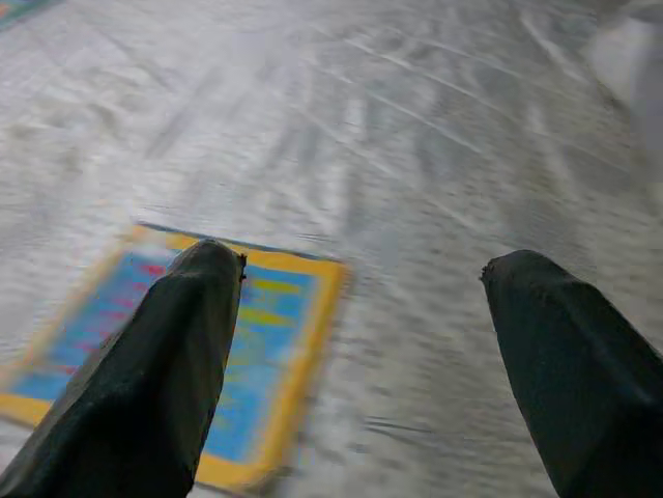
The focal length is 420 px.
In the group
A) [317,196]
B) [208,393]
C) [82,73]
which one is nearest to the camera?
[208,393]

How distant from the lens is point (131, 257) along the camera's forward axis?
34.2 cm

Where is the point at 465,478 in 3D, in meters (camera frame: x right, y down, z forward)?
(0.072, 0.124, 0.226)

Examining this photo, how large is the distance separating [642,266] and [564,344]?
336 millimetres

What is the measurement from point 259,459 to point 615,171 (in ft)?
1.37

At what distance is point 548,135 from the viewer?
0.46 m

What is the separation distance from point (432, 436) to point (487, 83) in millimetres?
470

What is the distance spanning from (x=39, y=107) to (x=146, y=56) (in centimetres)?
17.4

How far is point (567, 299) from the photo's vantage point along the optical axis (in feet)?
0.23

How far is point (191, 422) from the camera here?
6.9cm

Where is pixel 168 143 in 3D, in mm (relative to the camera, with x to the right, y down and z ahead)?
(-178, -112, 463)

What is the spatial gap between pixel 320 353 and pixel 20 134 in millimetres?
463

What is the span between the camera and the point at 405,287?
31.5cm

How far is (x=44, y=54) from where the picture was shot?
0.67 metres

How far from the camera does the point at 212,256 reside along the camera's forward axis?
90 millimetres

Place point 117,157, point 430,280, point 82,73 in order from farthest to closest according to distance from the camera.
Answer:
point 82,73 → point 117,157 → point 430,280

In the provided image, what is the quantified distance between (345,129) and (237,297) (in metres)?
0.40

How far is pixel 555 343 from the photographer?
72 mm

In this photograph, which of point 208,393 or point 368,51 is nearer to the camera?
point 208,393

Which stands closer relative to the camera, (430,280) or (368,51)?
(430,280)

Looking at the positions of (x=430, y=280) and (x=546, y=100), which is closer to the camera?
(x=430, y=280)

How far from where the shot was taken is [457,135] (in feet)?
1.52

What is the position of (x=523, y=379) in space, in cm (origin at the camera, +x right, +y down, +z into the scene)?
(3.8, 2.6, 8.4)
